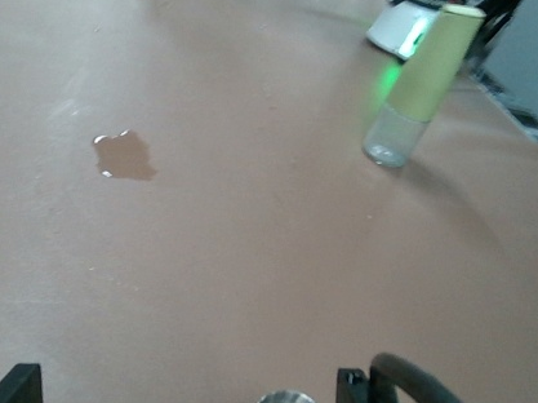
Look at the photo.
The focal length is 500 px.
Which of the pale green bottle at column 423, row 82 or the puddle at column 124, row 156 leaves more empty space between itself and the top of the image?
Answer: the puddle
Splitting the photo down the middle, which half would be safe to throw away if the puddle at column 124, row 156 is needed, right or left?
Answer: right
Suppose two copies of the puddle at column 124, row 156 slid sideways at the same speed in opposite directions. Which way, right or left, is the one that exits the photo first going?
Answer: left
